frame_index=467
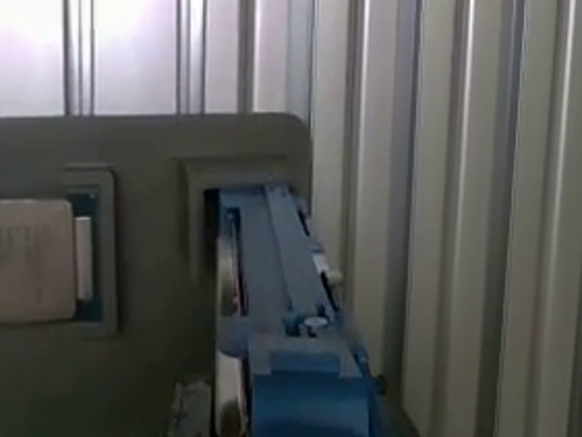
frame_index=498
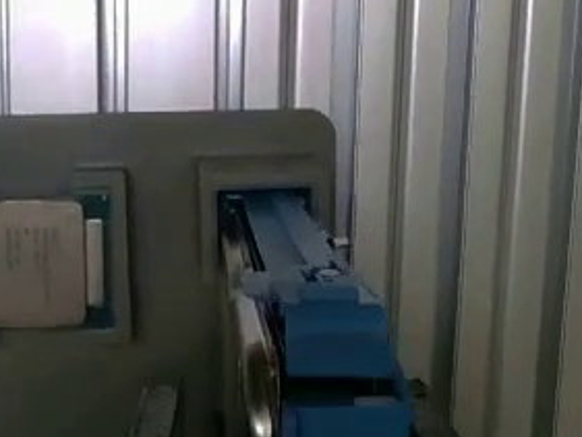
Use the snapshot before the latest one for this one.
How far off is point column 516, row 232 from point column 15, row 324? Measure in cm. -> 19.1 centimetres.
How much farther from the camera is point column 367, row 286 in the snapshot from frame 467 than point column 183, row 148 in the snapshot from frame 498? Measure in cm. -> 4.6 centimetres.
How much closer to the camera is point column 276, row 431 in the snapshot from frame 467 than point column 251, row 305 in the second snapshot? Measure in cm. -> 3.9 centimetres.
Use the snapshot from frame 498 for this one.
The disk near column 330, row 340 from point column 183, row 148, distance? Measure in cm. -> 14.7 centimetres.
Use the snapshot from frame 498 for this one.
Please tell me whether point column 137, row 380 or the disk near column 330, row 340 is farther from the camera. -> Point column 137, row 380.
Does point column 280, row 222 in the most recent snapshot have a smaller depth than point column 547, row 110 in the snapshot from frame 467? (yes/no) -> Yes.
